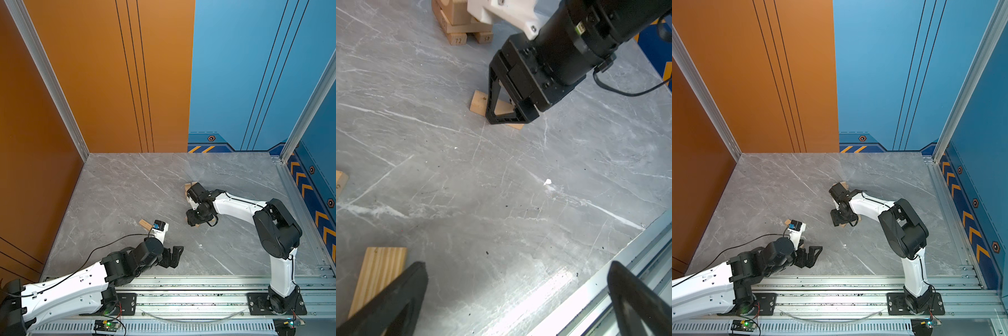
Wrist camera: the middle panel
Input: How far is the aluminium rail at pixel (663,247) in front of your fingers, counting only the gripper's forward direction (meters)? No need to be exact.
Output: 0.15 m
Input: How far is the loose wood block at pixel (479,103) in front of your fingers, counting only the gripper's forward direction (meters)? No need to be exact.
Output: 0.20 m
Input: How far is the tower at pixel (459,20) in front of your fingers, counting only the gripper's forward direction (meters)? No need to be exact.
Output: 0.26 m
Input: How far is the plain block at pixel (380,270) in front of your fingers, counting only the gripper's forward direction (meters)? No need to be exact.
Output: 0.04 m
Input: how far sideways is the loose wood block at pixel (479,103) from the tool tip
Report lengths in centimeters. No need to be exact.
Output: Left: 5 cm
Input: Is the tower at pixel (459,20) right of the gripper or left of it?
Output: Left
